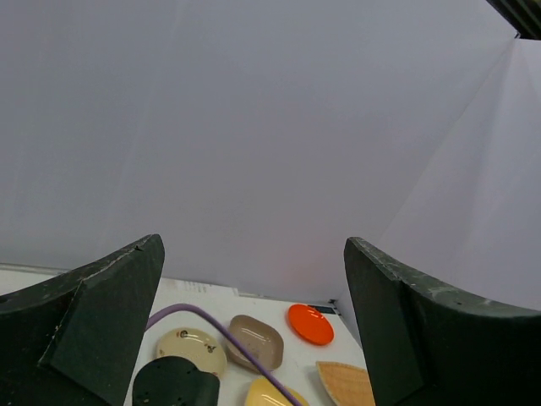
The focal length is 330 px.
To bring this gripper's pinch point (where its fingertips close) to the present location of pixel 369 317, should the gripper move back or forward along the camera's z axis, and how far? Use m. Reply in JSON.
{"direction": "back", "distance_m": 0.037}

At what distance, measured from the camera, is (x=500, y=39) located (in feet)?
2.872

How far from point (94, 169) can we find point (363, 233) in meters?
0.793

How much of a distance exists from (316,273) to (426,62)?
26.99 inches

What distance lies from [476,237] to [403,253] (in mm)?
216

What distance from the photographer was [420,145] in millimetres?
966

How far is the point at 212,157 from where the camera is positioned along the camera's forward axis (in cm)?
77.2

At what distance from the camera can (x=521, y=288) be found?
0.745 meters

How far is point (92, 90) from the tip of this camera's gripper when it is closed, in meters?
0.614

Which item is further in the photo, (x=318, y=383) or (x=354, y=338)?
(x=354, y=338)

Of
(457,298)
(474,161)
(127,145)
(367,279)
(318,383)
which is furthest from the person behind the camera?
(474,161)

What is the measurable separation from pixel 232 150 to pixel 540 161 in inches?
28.57

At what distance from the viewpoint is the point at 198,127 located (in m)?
0.725

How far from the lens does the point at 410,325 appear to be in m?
0.081

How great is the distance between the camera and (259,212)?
0.897 m

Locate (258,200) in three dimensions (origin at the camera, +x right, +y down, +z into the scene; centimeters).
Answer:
(-1.5, -1.6, 87.4)

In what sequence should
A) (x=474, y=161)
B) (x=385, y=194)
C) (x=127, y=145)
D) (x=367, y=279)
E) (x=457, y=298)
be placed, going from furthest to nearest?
(x=385, y=194) > (x=474, y=161) > (x=127, y=145) > (x=367, y=279) > (x=457, y=298)

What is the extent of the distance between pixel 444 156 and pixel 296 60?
55.7 centimetres

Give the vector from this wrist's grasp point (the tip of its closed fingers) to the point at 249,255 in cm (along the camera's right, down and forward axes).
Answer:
(-3.6, 12.4, 81.1)

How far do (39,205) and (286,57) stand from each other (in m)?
0.612

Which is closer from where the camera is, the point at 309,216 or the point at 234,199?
the point at 234,199

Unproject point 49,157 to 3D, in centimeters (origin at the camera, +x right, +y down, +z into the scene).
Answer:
(-42.6, -9.6, 65.2)

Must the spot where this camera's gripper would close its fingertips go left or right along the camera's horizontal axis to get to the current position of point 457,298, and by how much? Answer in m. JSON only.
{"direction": "right", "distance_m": 0.052}

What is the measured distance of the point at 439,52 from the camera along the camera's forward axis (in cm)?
83.2

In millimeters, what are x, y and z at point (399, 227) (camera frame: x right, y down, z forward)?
(432, 66, 1056)

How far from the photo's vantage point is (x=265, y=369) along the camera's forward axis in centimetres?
74.3

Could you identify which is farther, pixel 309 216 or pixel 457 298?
pixel 309 216
